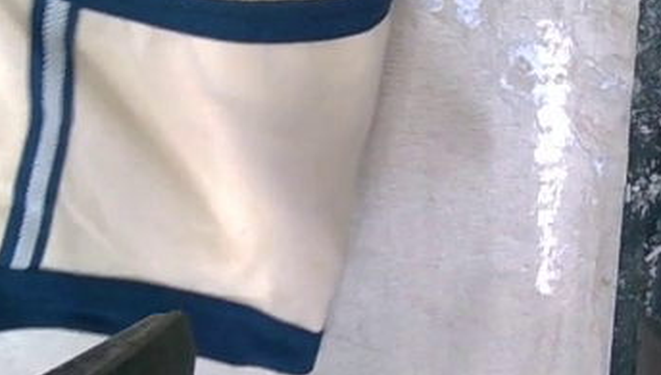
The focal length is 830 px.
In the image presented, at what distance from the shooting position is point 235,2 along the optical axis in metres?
0.175

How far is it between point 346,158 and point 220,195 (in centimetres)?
2.9

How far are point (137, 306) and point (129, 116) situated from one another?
4.5 cm

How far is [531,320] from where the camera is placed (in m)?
0.208

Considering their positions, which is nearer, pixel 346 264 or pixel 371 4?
pixel 371 4

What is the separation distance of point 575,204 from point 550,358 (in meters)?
0.044

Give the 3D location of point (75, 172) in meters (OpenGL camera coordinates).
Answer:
(-0.054, 0.003, -0.188)

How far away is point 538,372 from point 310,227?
74mm

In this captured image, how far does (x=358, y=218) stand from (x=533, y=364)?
63mm

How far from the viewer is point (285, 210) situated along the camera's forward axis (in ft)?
0.635

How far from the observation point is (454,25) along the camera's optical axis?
17.9cm

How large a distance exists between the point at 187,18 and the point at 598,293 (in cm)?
11.9

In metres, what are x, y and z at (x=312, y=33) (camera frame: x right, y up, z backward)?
(-0.003, 0.032, -0.177)

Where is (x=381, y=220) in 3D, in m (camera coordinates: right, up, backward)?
(0.013, -0.008, -0.196)

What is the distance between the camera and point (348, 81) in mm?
183

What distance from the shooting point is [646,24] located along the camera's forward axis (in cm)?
18.1

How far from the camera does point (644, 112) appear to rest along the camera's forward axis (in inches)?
7.42

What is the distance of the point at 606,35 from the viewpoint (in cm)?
18.2

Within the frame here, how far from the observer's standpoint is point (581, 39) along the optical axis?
0.596 ft
